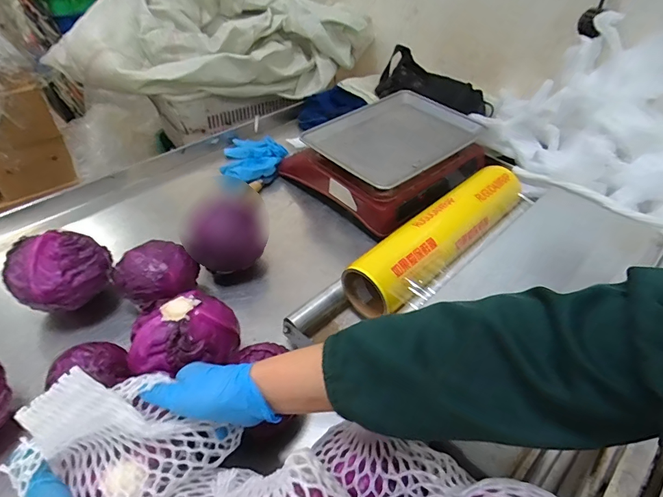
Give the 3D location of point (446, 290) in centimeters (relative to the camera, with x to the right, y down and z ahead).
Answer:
(14.9, 5.5, 52.7)

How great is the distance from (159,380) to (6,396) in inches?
9.53

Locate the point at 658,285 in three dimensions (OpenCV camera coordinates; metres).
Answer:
(0.191, 0.022, 0.237)

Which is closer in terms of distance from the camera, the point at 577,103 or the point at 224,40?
the point at 577,103

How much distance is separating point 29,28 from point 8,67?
127.7 centimetres

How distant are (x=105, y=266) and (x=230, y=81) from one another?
705mm

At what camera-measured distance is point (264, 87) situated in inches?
46.58

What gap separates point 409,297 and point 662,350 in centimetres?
32.0

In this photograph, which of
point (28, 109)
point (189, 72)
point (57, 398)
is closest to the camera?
point (57, 398)

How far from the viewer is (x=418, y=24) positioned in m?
1.202

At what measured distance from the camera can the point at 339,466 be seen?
0.364 metres

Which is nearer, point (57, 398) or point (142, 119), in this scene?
point (57, 398)

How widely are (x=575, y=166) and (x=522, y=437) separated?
61.6cm

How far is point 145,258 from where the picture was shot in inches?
23.19

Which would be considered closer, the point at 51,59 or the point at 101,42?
the point at 101,42

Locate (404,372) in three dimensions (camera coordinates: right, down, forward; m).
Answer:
(0.055, 0.094, 0.308)

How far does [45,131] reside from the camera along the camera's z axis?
133.9 cm

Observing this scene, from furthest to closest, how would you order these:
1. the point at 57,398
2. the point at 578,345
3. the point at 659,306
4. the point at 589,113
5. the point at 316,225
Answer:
the point at 589,113 > the point at 316,225 > the point at 57,398 > the point at 578,345 > the point at 659,306

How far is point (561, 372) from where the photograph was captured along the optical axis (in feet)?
0.854

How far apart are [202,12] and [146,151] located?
0.575 metres

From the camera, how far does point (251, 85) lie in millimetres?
1155

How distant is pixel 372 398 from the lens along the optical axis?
31.7 cm

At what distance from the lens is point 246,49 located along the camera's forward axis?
1.096 m
